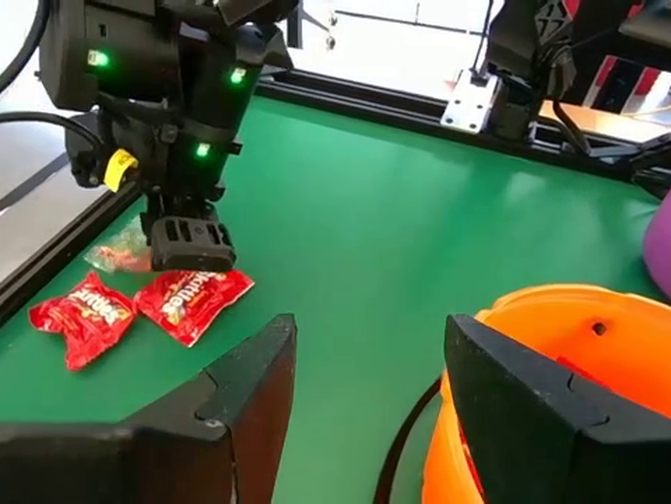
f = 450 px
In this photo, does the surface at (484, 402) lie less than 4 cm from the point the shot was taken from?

nope

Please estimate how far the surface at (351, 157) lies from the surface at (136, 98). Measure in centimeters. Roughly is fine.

32

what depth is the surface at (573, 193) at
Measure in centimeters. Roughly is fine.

53

